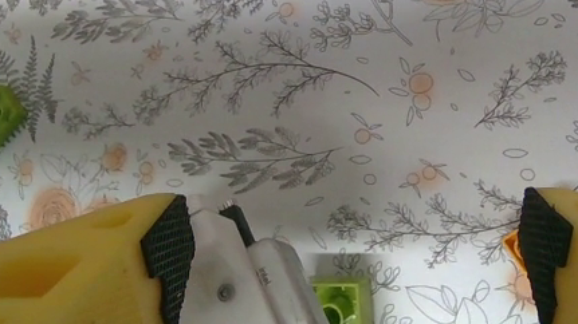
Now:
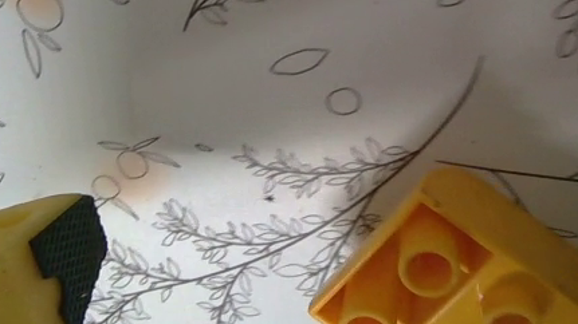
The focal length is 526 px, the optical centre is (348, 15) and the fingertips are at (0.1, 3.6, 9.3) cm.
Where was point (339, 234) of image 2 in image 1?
[506, 232]
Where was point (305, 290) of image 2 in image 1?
[482, 256]
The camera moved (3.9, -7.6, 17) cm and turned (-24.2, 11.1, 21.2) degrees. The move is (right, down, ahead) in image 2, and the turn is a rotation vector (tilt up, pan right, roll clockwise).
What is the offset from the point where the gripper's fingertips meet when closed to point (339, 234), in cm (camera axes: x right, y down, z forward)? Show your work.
Same point in image 1: (506, 232)
Lens distortion: small
Corrected for the turn = (506, 232) rotated by (24.2, -11.1, -21.2) degrees = (416, -47)
Shift in y = -47 - 234 = -281 px
Pixels from centre = -47 - 15 = -62 px
Depth = (focal length × move down - pixels from centre × move ahead) / shift = (526 × (-7.6) - (-62) × 17) / (-281) = (-3997.6 - (-1054)) / (-281) = -2943.6 / (-281) = 10.5 cm
Right of the camera = (x - centre x) × depth / focal length = (339 - 348) × 10.5 / 526 = -0.2 cm
Down from the camera = (y - centre y) × depth / focal length = (234 - 15) × 10.5 / 526 = 4.4 cm
From the fingertips = (right, down, depth) - fingertips = (-0.2, 4.4, 10.5) - (0.1, 3.6, 9.3) = (-0.3, 0.8, 1.2) cm
Would the fingertips close on that exact spot? maybe
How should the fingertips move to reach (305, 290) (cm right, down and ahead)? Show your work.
Same point in image 1: (482, 256)
Lens distortion: small
Corrected for the turn = (482, 256) rotated by (24.2, -11.1, -21.2) degrees = (403, -20)
Shift in y = -20 - 290 = -310 px
Pixels from centre = -20 - 15 = -35 px
Depth = (focal length × move down - pixels from centre × move ahead) / shift = (526 × (-7.6) - (-35) × 17) / (-310) = (-3997.6 - (-595)) / (-310) = -3402.6 / (-310) = 11.0 cm
Right of the camera = (x - centre x) × depth / focal length = (305 - 348) × 11.0 / 526 = -0.9 cm
Down from the camera = (y - centre y) × depth / focal length = (290 - 15) × 11.0 / 526 = 5.8 cm
From the fingertips = (right, down, depth) - fingertips = (-0.9, 5.8, 11.0) - (0.1, 3.6, 9.3) = (-1.0, 2.2, 1.7) cm
Would the fingertips close on that exact spot? no
